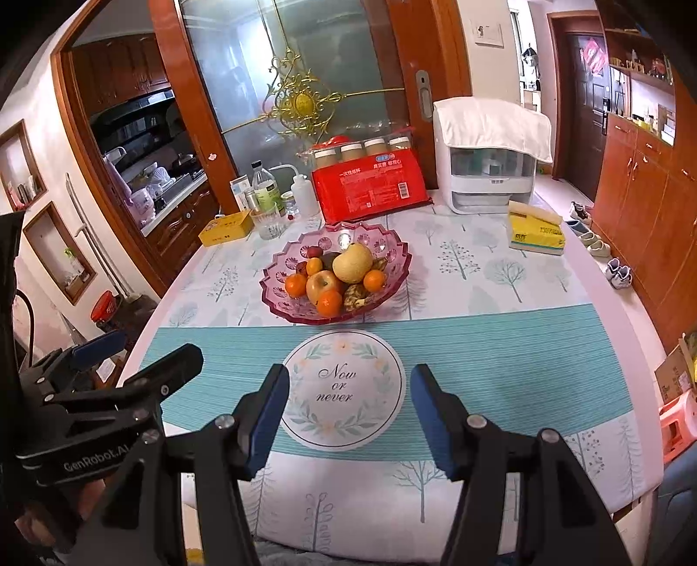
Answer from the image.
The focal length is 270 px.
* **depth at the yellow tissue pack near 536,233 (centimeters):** 45.5
